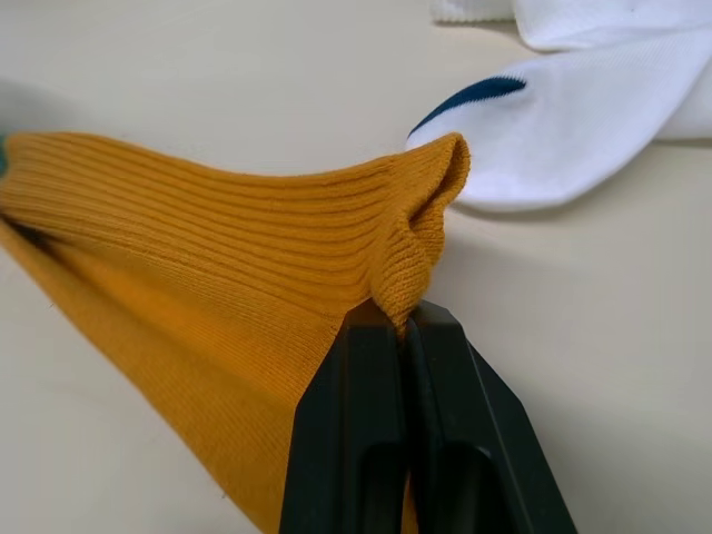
distance from the spot at <141, 345> to the spot at <187, 209> (mm): 46
distance from camera to the spot at <187, 209> (mm): 146
farther from viewpoint the spot at <468, 17> vs the spot at <141, 345>: spot at <468, 17>
est. distance the spot at <426, 157> to the spot at <148, 288> (mm): 97
